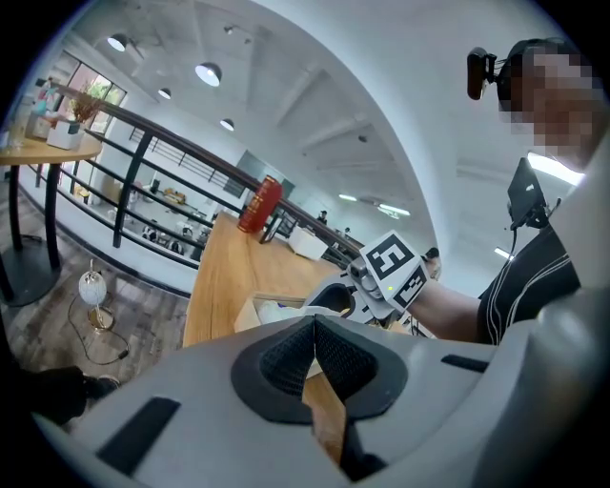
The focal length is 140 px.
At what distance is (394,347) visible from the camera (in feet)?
0.20

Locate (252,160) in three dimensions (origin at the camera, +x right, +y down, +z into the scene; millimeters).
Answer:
(-2413, -3464, 5251)

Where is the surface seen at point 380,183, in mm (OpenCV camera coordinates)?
(2329, -2018, 4314)

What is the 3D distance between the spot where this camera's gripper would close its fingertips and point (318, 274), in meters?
0.63

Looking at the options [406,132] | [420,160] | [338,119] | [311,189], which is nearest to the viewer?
[406,132]

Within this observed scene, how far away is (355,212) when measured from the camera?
599.4 cm

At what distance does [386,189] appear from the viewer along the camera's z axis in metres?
4.38

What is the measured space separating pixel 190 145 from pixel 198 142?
530.8cm

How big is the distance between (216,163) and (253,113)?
18.500 feet

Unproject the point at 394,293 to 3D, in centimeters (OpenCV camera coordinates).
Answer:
(9.8, 5.8, 15.2)

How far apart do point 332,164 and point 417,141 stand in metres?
4.37

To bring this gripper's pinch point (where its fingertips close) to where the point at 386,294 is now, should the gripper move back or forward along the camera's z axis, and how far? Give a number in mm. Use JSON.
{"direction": "forward", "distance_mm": 46}

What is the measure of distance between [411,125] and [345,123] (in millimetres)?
2391

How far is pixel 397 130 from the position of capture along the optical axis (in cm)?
110.2

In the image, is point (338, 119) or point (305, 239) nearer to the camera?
point (305, 239)

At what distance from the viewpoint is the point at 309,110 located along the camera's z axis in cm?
313.8

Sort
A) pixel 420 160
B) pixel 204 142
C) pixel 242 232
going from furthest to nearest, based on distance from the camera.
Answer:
1. pixel 204 142
2. pixel 420 160
3. pixel 242 232

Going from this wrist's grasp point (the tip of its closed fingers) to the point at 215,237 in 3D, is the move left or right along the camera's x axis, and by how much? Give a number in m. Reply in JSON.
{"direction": "left", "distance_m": 0.314}

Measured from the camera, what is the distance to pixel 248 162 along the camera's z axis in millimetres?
5217

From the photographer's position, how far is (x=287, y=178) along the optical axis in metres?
5.84

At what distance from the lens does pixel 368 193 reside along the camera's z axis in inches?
216.00

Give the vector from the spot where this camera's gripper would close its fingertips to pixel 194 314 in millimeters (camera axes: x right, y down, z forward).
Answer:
(-187, 55, 66)

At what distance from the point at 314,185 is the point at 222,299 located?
6.79 m

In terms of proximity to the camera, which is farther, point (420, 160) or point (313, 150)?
point (313, 150)

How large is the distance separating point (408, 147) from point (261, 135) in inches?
214.38

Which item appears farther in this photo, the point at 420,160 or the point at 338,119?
the point at 338,119

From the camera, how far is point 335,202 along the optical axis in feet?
22.25
